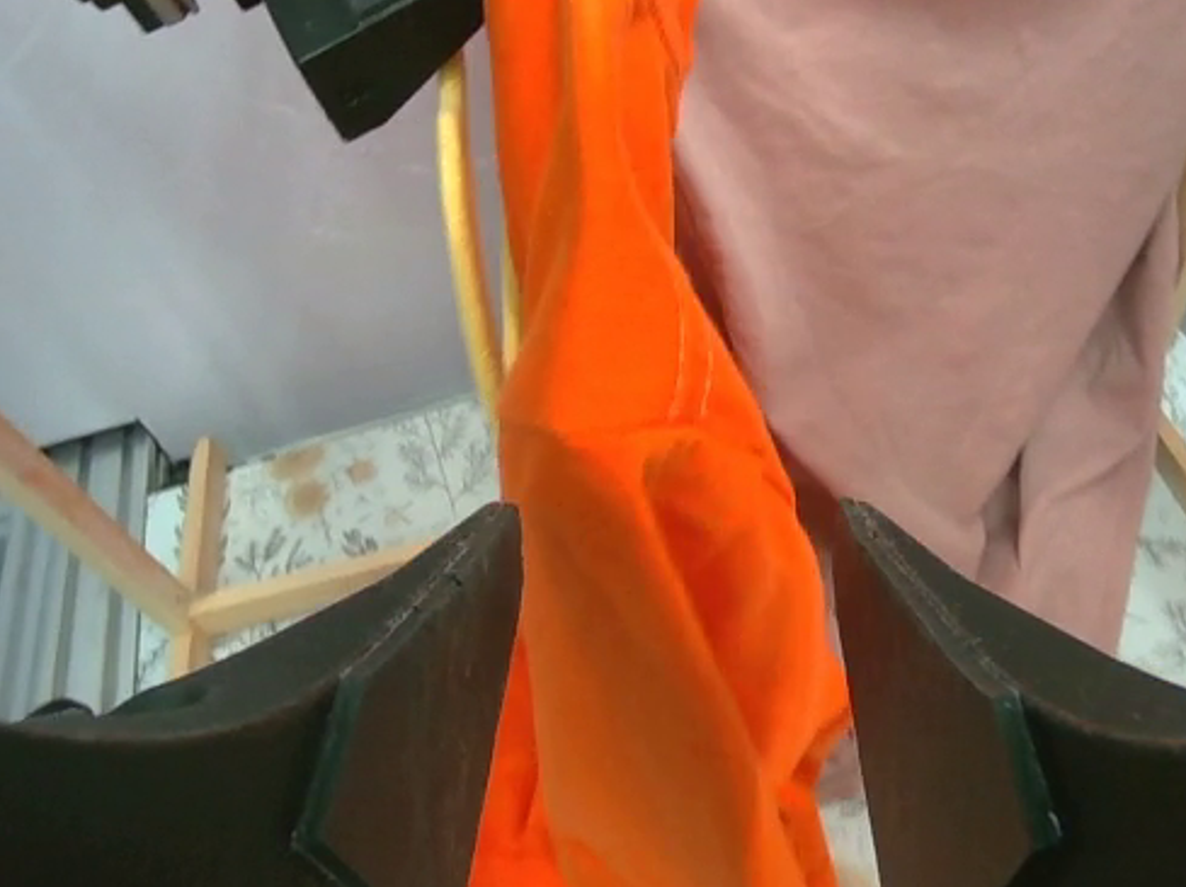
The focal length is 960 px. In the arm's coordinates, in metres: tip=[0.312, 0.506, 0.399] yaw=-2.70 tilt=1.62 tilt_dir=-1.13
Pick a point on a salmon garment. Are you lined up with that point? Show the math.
Salmon garment: at (675, 716)
Spot straight below the gripper: (675, 523)
Gap right in the picture ~ -0.002 m
Gap up in the picture ~ -0.021 m
Picture right, in the arm's axes = (cos(yaw), sin(yaw)) = (cos(-2.70), sin(-2.70)) = (-0.904, -0.427)
Picture up, in the arm's axes = (-sin(yaw), cos(yaw)) = (0.427, -0.904)
Move = gap right * picture right + gap up * picture up = -0.002 * (-0.904, -0.427) + (-0.021) * (0.427, -0.904) = (-0.007, 0.020) m
New position = tip + move = (0.312, 0.506) + (-0.007, 0.020) = (0.305, 0.526) m
Length of the move = sqrt((-0.007)**2 + 0.020**2) = 0.021 m
Lined up (within 0.02 m)? 0.021 >= 0.02, so no
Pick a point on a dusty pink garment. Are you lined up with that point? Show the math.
Dusty pink garment: at (966, 13)
Spot straight below the gripper: (675, 523)
Gap right in the picture ~ 0.102 m
Gap up in the picture ~ 0.266 m
Picture right, in the arm's axes = (cos(yaw), sin(yaw)) = (cos(-2.70), sin(-2.70)) = (-0.904, -0.427)
Picture up, in the arm's axes = (-sin(yaw), cos(yaw)) = (0.427, -0.904)
Move = gap right * picture right + gap up * picture up = 0.102 * (-0.904, -0.427) + 0.266 * (0.427, -0.904) = (0.021, -0.284) m
New position = tip + move = (0.312, 0.506) + (0.021, -0.284) = (0.333, 0.222) m
Length of the move = sqrt(0.021**2 + (-0.284)**2) = 0.285 m
Lined up (within 0.02 m)? 0.285 >= 0.02, so no
